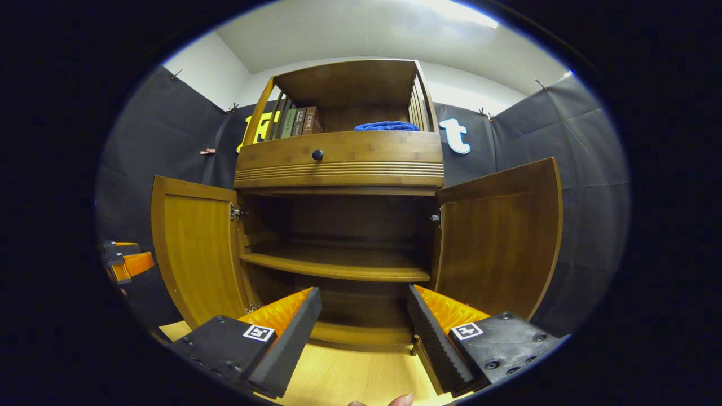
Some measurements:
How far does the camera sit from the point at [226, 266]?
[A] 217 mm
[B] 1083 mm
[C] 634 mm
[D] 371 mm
D
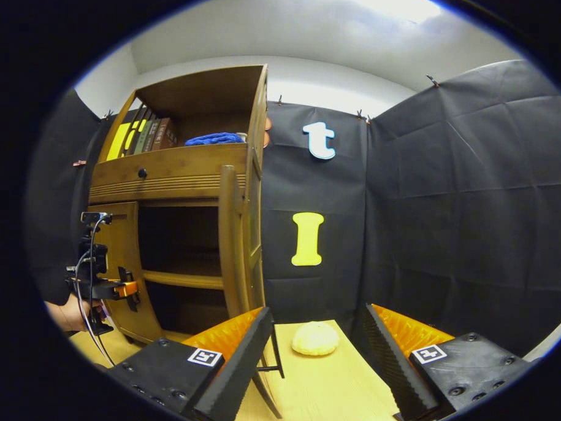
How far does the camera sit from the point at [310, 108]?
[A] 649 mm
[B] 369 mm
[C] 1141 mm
C
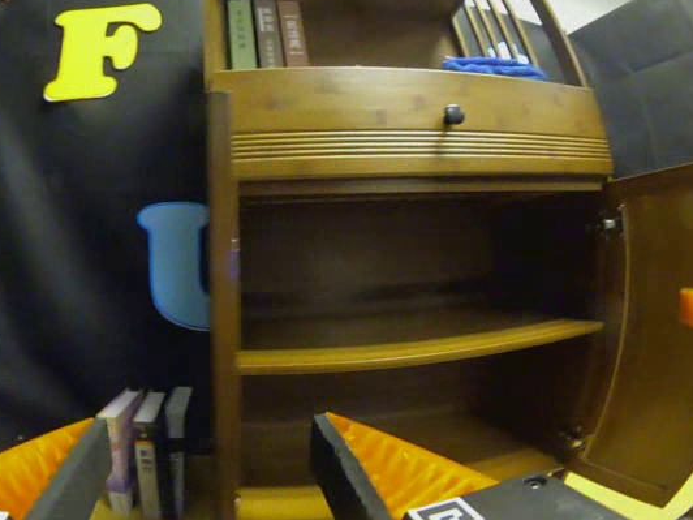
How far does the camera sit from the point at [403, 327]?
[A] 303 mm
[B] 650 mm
B
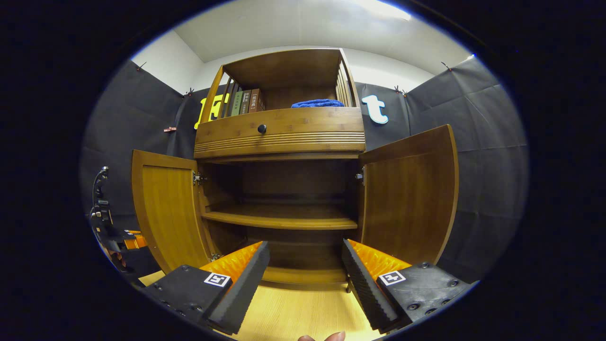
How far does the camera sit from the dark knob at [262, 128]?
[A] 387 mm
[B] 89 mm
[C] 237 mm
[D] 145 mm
A
